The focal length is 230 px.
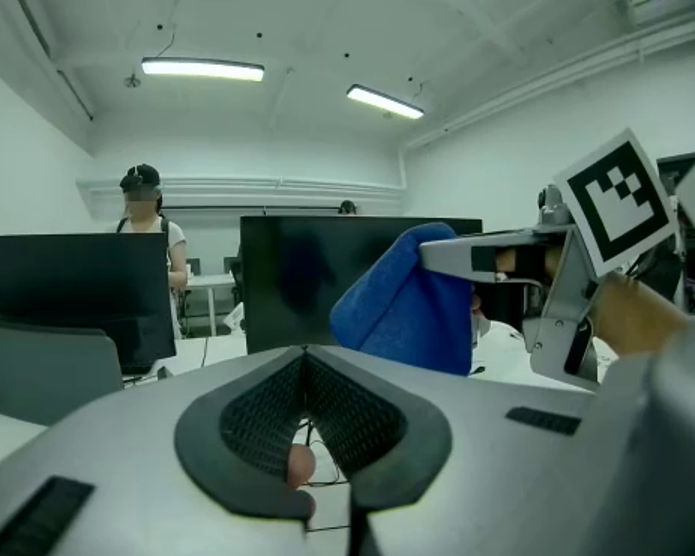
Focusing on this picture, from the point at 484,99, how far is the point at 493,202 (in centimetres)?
144.6

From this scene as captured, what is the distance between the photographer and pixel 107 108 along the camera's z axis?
4.822 feet

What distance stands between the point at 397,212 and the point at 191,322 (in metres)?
4.024

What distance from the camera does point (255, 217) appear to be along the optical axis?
11.51 inches

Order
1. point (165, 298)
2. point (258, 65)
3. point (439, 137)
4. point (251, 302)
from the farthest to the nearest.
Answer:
point (439, 137), point (258, 65), point (165, 298), point (251, 302)

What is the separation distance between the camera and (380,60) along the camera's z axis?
6.855 ft

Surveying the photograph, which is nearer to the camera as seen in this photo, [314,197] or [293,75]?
[293,75]

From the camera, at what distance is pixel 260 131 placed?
270.1 centimetres

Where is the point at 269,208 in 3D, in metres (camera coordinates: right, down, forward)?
(-1.242, -1.115, 3.357)

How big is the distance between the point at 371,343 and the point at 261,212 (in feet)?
11.556

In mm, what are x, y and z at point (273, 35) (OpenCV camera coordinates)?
(-654, -2524, 1463)

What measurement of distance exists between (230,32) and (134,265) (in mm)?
2653

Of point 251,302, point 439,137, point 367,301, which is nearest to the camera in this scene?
point 367,301

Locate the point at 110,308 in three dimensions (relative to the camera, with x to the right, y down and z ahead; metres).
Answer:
(-0.603, 0.111, 0.401)

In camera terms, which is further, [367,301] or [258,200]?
[258,200]

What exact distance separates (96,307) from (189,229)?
3.023 m

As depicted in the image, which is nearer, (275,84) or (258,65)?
(258,65)

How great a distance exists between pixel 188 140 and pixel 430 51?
3425 millimetres

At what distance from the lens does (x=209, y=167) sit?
2465 mm

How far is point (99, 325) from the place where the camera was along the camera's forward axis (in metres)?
0.382

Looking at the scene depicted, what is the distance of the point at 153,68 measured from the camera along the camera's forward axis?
3.191ft

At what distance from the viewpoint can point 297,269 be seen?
0.337 m

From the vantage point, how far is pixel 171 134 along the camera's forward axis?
2.089 metres
